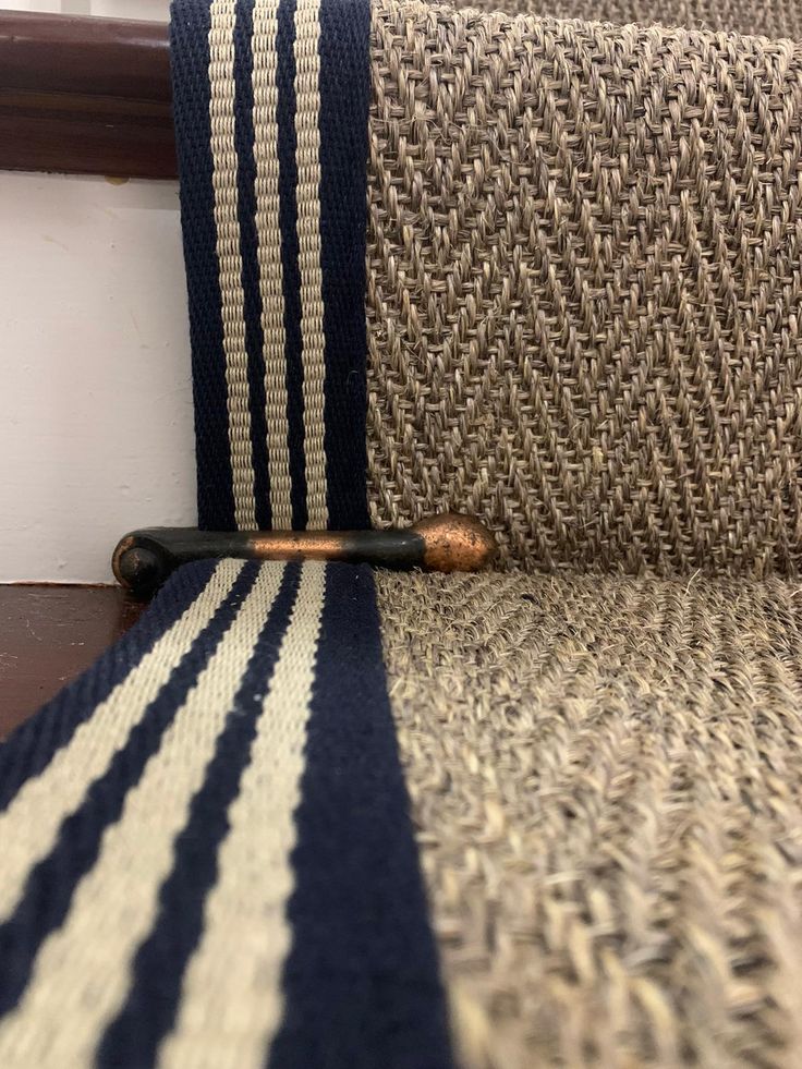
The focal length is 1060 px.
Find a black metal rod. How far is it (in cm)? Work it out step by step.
Pixel: (344, 546)
Edge pixels: (112, 559), (491, 539)
Apparent span = sqrt((491 - 112)**2 + (559 - 539)**2) = 380 px
Real span ~ 10.0 cm
Distance = focal length * real span / apparent span = 1060 * 10.0 / 380 = 27.9 cm
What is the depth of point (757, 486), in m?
0.288
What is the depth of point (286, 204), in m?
0.267
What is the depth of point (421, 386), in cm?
27.9
